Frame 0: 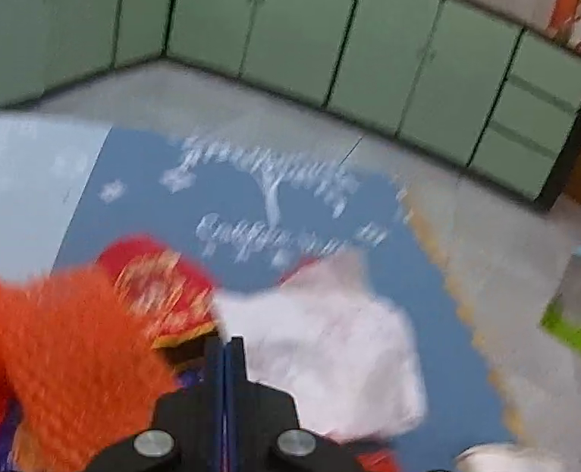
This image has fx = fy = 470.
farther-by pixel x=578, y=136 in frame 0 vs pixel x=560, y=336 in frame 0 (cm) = 156.6
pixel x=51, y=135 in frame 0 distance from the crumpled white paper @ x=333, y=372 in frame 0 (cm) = 38.0
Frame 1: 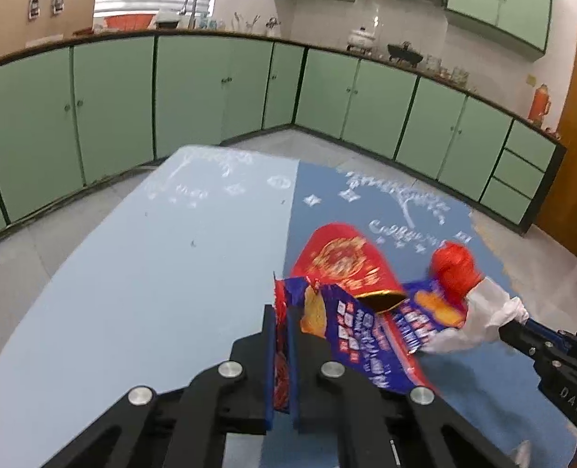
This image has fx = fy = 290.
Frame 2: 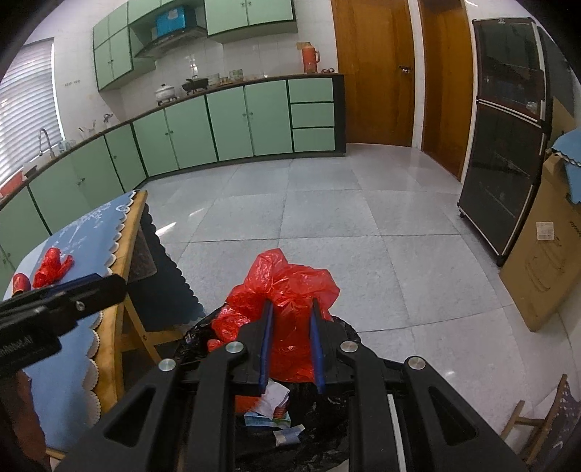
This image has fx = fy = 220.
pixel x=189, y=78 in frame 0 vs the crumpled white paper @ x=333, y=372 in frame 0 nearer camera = crumpled white paper @ x=333, y=372 in frame 0
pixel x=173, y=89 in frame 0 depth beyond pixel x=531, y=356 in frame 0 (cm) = 89.2
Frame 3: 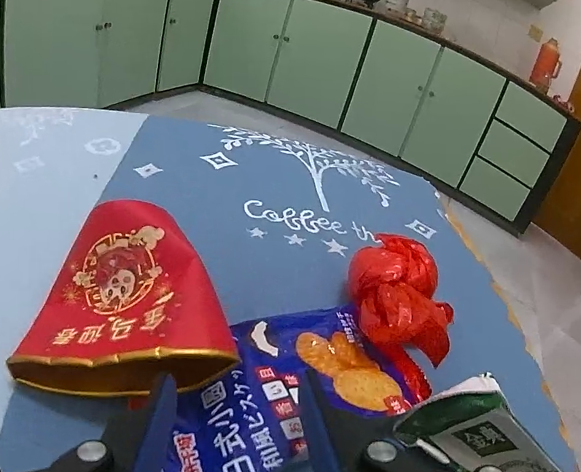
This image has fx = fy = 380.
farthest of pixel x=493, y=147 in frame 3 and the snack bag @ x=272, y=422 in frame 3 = pixel x=493, y=147 in frame 3
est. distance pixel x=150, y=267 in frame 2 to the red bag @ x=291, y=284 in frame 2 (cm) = 60.7
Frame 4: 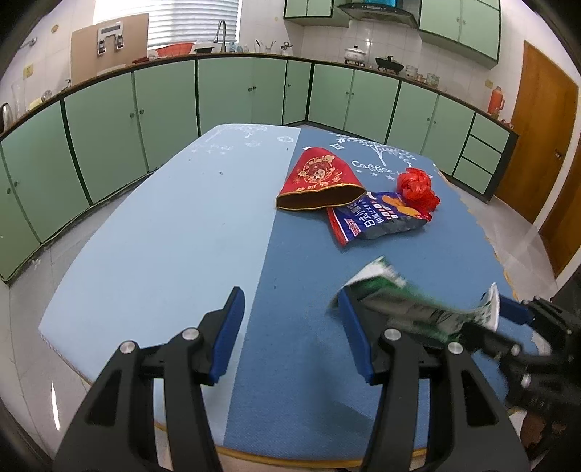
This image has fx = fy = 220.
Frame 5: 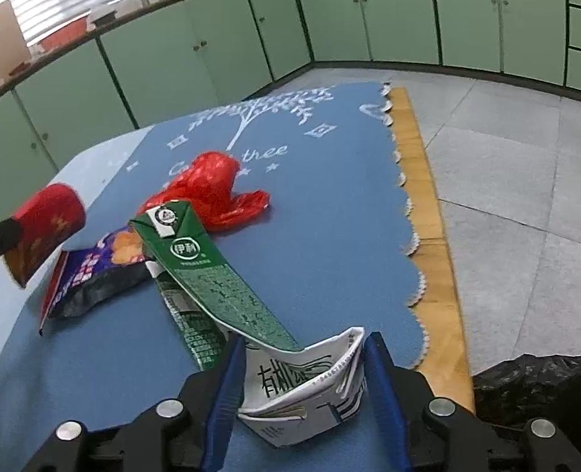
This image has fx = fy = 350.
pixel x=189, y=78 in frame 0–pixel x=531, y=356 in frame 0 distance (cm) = 199.0
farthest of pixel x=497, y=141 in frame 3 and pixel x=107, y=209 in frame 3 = pixel x=497, y=141 in frame 3
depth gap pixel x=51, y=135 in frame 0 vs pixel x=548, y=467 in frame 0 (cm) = 21.3
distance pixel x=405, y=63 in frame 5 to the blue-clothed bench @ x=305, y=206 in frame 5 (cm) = 205.6
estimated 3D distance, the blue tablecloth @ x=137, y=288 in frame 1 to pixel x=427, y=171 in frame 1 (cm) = 215.1
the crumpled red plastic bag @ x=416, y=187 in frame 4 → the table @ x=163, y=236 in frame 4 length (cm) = 30.2
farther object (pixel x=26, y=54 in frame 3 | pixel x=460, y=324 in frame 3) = pixel x=26, y=54 in frame 3
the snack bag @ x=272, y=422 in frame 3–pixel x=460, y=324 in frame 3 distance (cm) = 17.4
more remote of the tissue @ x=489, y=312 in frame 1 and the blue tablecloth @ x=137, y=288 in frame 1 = blue tablecloth
